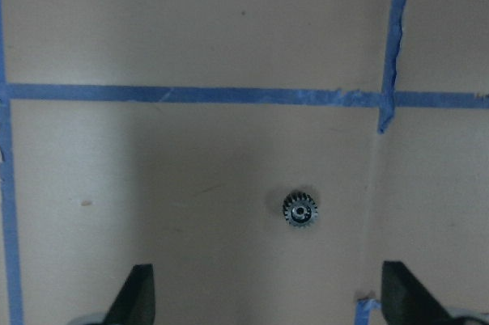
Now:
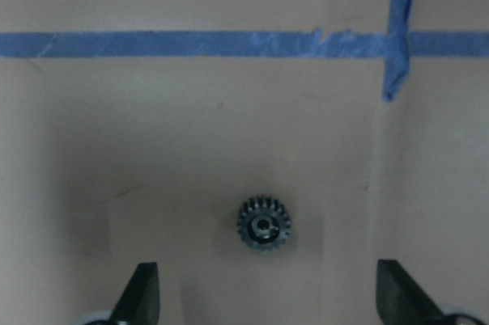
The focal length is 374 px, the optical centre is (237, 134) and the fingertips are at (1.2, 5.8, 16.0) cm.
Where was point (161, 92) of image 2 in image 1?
[238, 125]
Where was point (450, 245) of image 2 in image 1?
[415, 227]
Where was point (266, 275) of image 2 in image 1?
[298, 245]
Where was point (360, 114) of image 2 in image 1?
[363, 141]
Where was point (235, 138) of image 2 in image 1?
[283, 155]
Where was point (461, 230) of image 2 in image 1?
[422, 217]
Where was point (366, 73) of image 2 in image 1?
[367, 116]
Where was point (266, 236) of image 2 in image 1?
[302, 218]
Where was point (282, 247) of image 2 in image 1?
[312, 226]
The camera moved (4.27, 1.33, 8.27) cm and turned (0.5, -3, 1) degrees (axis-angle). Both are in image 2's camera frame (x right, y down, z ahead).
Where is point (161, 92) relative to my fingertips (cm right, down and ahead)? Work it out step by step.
Match in image 1: (238, 125)
Lens distortion: small
Without the rotation = (238, 125) rotated by (-0.5, 3, -1) degrees = (257, 128)
Shift in x = 257 − 161 = 96 px
Pixels from centre = 257 − 237 = 20 px
Depth = (focal length × move right − pixels from centre × move ahead) / shift = (374 × 4.27 − 20 × 8.27) / 96 = (1596.98 − 165.4) / 96 = 1431.58 / 96 = 14.9 cm
Right of the camera = (x − centre x) × depth / focal length = (161 − 237) × 14.9 / 374 = -3.0 cm
Down from the camera = (y − centre y) × depth / focal length = (92 − 134) × 14.9 / 374 = -1.7 cm
Offset = (right, down, depth) − fingertips = (-3.0, -1.7, 14.9) − (1.2, 5.8, 16.0) = (-4.2, -7.5, -1.1) cm
Is that point where the fingertips would close? no
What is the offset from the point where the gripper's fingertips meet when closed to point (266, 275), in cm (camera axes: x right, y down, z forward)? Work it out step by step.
Match in image 1: (298, 245)
Lens distortion: small
Without the rotation = (298, 245) rotated by (-0.5, 3, -1) degrees = (320, 248)
Shift in x = 320 − 266 = 54 px
Pixels from centre = 320 − 237 = 83 px
Depth = (focal length × move right − pixels from centre × move ahead) / shift = (374 × 4.27 − 83 × 8.27) / 54 = (1596.98 − 686.41) / 54 = 910.57 / 54 = 16.9 cm
Right of the camera = (x − centre x) × depth / focal length = (266 − 237) × 16.9 / 374 = 1.3 cm
Down from the camera = (y − centre y) × depth / focal length = (275 − 134) × 16.9 / 374 = 6.4 cm
Offset = (right, down, depth) − fingertips = (1.3, 6.4, 16.9) − (1.2, 5.8, 16.0) = (0.1, 0.6, 0.9) cm
Is that point where the fingertips would close? maybe
